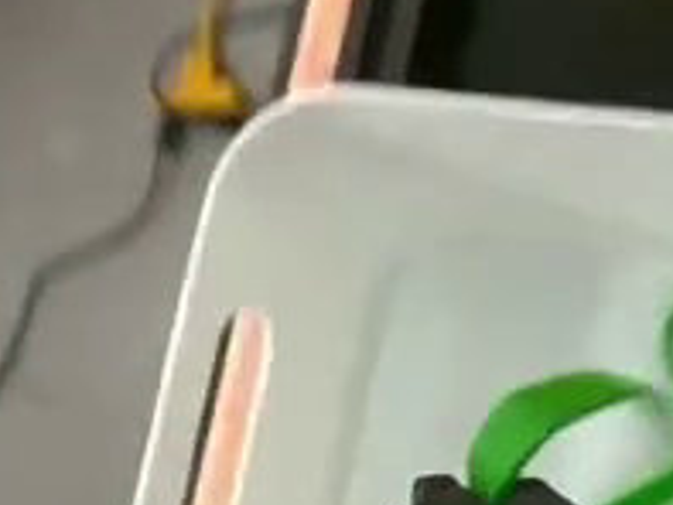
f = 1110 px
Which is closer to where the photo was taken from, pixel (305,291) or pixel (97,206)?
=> Pixel (305,291)
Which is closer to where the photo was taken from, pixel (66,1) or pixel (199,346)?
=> Pixel (199,346)
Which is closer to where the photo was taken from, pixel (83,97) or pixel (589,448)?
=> Pixel (589,448)
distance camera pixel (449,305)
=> Around 25.2 cm
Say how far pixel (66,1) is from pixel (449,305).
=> Around 130.1 cm
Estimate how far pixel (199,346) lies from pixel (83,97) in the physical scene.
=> Around 124.7 cm
